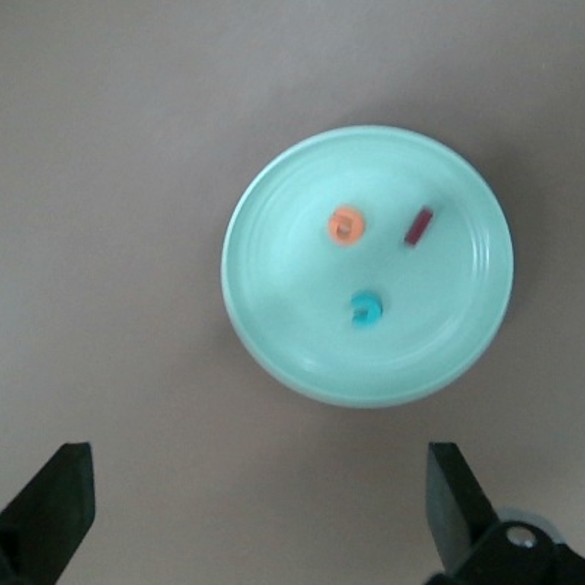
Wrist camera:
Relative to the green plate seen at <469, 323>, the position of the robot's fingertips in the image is lower.
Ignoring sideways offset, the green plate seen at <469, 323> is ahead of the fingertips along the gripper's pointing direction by 23.4 cm.
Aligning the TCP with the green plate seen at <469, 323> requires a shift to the right.
